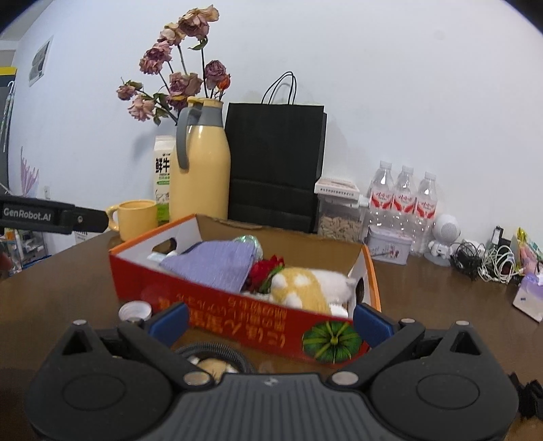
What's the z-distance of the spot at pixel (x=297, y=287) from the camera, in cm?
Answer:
About 29.7 centimetres.
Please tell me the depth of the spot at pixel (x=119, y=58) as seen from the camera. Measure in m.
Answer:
About 0.699 metres.
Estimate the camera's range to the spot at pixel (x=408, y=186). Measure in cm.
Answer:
About 58.2 centimetres.
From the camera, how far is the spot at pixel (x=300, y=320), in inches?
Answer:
About 8.9 inches.
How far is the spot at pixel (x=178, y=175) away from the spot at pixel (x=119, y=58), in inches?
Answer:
About 32.1 inches.
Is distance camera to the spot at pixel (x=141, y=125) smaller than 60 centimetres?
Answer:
No.
